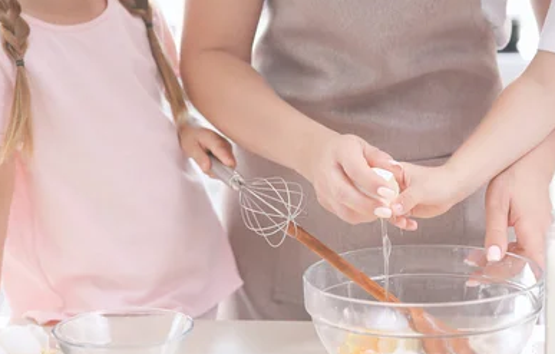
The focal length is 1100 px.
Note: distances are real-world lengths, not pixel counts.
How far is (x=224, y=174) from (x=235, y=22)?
223mm

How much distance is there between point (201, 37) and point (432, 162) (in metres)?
0.35

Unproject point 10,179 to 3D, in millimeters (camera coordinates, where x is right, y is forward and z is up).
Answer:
(-332, 1389, -4)

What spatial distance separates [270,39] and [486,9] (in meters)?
0.29

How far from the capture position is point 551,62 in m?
1.24

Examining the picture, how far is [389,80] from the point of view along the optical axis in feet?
4.73

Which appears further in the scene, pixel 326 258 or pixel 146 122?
pixel 146 122

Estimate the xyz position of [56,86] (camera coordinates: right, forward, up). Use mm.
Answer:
(-283, 1433, 116)

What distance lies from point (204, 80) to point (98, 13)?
0.60ft

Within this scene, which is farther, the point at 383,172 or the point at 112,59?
the point at 112,59

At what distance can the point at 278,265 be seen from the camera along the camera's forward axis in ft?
5.04

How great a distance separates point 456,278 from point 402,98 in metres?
0.32

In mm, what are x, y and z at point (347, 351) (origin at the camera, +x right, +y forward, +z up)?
(69, 1075, -172)

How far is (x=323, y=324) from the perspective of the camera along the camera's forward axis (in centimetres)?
109

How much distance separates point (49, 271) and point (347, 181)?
49cm

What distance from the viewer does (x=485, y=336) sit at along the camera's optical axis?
104 centimetres

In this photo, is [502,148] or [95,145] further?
[95,145]

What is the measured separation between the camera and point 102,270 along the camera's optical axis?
1446mm

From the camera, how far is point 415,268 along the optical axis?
49.1 inches

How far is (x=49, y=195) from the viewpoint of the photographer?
56.3 inches

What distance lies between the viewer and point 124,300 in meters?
1.45
